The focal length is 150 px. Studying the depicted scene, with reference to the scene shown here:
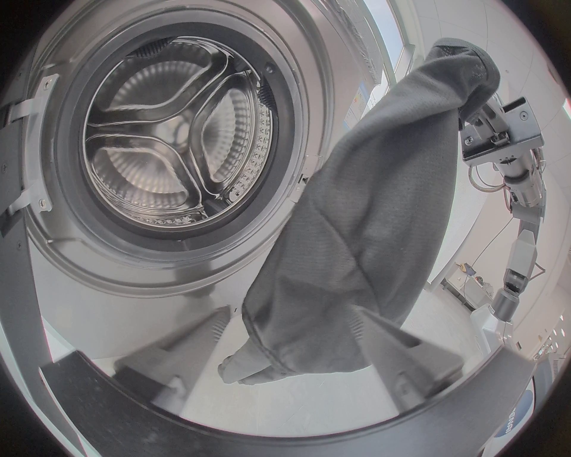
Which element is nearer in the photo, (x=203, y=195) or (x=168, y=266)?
(x=168, y=266)

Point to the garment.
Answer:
(356,239)

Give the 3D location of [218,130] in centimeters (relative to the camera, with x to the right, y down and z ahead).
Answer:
(-19.9, -28.9, 38.7)

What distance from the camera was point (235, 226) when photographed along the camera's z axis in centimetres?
27.9

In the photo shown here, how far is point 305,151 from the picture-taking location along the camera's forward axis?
26.4 centimetres

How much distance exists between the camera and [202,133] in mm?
354

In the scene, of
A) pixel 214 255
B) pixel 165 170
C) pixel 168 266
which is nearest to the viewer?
pixel 168 266

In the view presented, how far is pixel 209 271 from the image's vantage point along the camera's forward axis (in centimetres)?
26.0

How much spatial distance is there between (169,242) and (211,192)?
0.308m

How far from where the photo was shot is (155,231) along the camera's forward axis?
0.210 metres

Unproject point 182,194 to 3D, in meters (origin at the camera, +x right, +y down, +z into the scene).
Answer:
(-0.320, -0.105, 0.420)

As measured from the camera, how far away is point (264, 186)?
293mm

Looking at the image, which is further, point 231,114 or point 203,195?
point 203,195

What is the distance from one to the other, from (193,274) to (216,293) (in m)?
0.092

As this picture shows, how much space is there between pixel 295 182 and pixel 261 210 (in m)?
0.084

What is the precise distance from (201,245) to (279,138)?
224mm

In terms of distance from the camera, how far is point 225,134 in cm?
41.4

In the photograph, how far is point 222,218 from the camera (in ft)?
0.971
